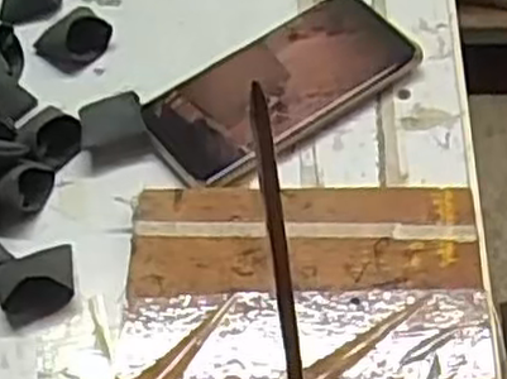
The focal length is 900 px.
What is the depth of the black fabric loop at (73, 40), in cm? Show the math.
Endpoints: (98, 15), (54, 67)
Actual size: about 4.1 cm
Apparent size = sqrt((98 - 54)^2 + (67 - 15)^2) = 68 px
Depth = focal length * actual size / apparent size = 900 * 4.1 / 68 = 54.3 cm
